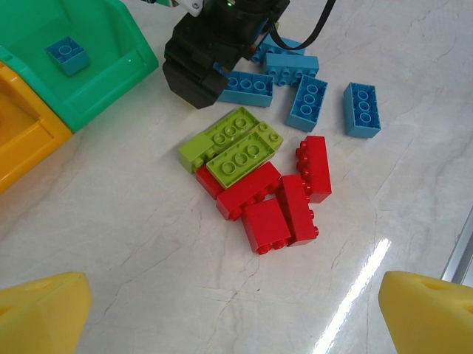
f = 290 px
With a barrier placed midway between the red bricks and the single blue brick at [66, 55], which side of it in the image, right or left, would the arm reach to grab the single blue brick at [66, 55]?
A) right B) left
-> B
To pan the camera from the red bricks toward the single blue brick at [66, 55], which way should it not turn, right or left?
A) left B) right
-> B
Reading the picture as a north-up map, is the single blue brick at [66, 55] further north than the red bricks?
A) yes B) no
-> A
